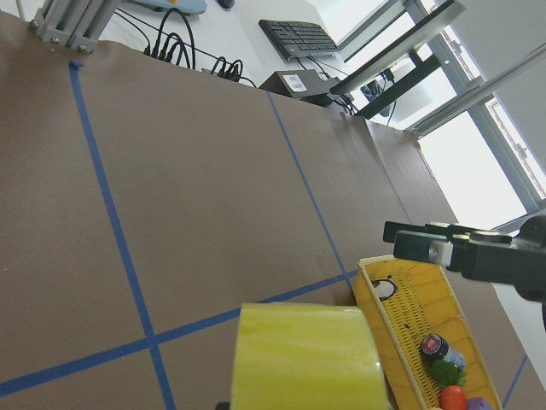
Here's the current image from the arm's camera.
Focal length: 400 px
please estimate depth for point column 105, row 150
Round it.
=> ~47 cm
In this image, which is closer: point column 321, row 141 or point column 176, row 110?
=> point column 176, row 110
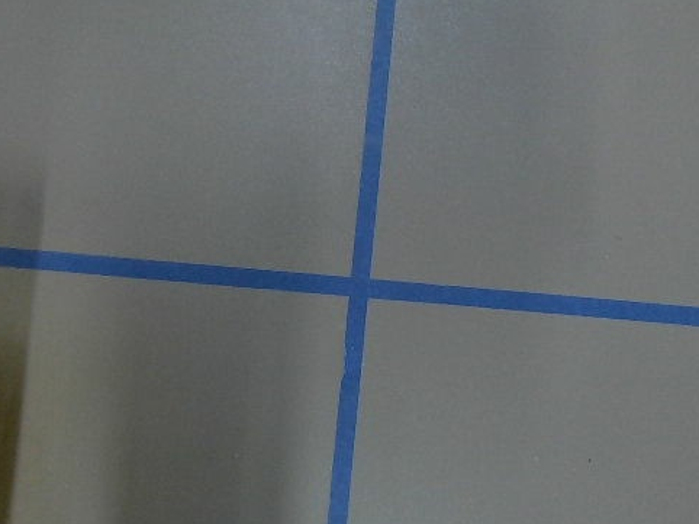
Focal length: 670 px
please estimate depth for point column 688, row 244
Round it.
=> ~35 cm
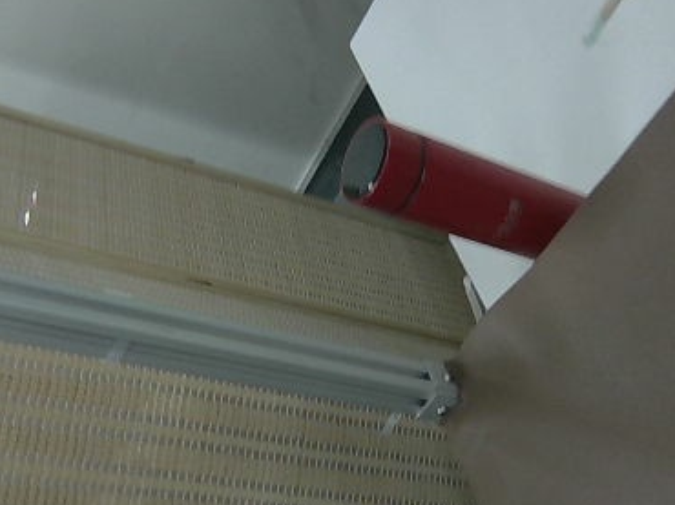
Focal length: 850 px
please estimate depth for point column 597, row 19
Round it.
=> ~75 cm
